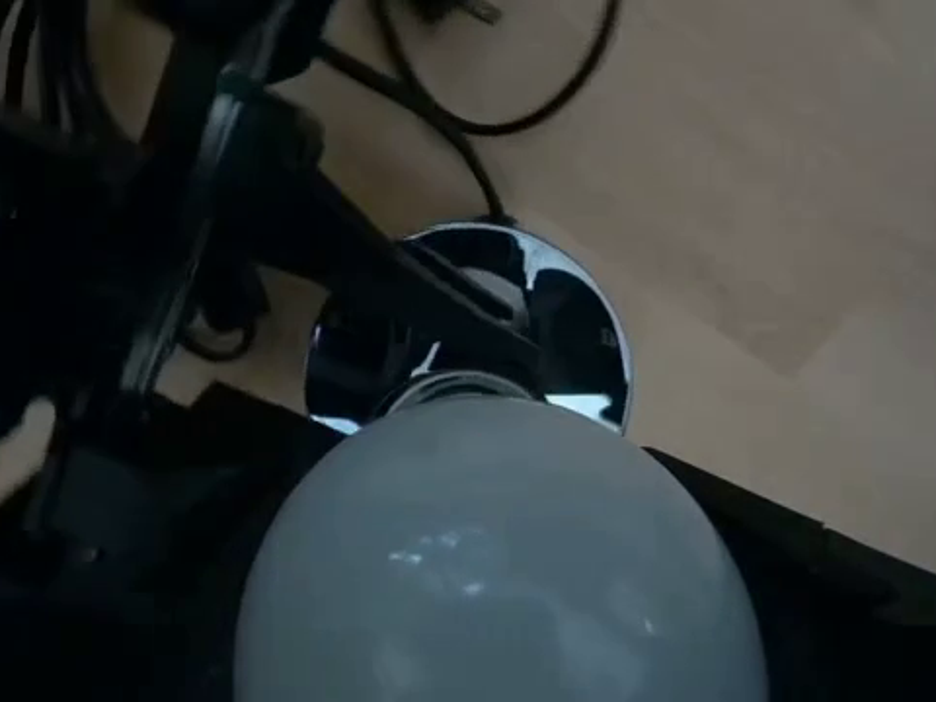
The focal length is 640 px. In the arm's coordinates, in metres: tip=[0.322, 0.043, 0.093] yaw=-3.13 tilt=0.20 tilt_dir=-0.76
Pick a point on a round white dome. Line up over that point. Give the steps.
Round white dome: at (492, 564)
Where the gripper would land: (468, 462)
Offset right in the picture ≈ 0.005 m
Offset up in the picture ≈ 0.007 m (as if seen from straight overhead; perspective puts the point's pixel below the landing spot)
Picture right, in the arm's axes = (cos(yaw), sin(yaw)) = (cos(-3.13), sin(-3.13)) = (-1.000, -0.012)
Picture up, in the arm's axes = (-sin(yaw), cos(yaw)) = (0.012, -1.000)
Move = offset right × picture right + offset up × picture up = 0.005 × (-1.000, -0.012) + 0.007 × (0.012, -1.000) = (-0.005, -0.007) m
Target = tip + move = (0.322, 0.043) + (-0.005, -0.007) = (0.317, 0.036) m
Length of the move = √((-0.005)² + (-0.007)²) = 0.009 m
Already lined up (within 0.02 m)? 0.009 < 0.02, so yes
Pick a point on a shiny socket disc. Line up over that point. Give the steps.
Shiny socket disc: at (587, 359)
Where the gripper would land: (468, 462)
Offset right in the picture ≈ 0.032 m
Offset up in the picture ≈ -0.001 m
Picture right, in the arm's axes = (cos(yaw), sin(yaw)) = (cos(-3.13), sin(-3.13)) = (-1.000, -0.012)
Picture up, in the arm's axes = (-sin(yaw), cos(yaw)) = (0.012, -1.000)
Move = offset right × picture right + offset up × picture up = 0.032 × (-1.000, -0.012) + (-0.001) × (0.012, -1.000) = (-0.032, 0.001) m
Target = tip + move = (0.322, 0.043) + (-0.032, 0.001) = (0.290, 0.044) m
Length of the move = √((-0.032)² + 0.001²) = 0.032 m
Already lined up (within 0.02 m)? 0.032 ≥ 0.02, so no
